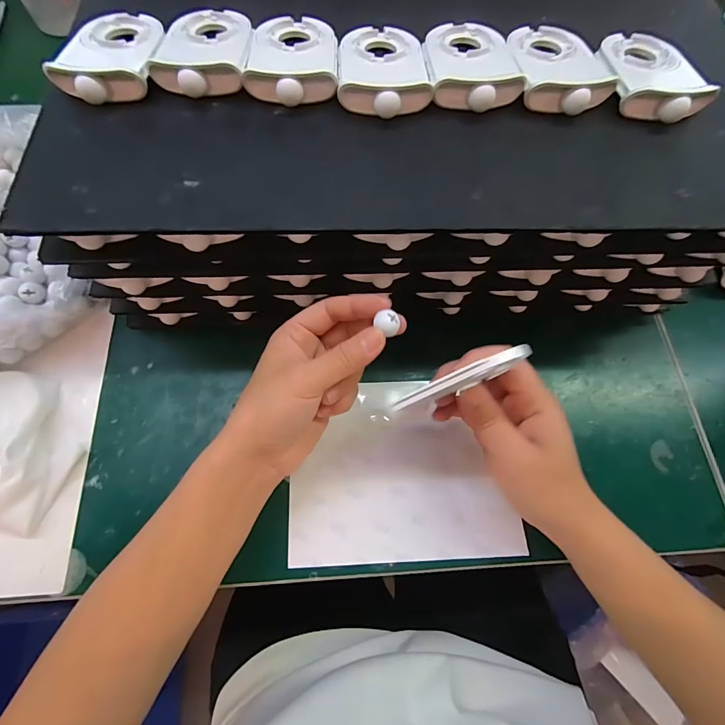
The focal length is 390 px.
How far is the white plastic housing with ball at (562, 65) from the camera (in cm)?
25.7
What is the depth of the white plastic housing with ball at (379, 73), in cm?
25.1
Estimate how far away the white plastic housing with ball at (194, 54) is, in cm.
25.5
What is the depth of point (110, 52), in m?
0.244
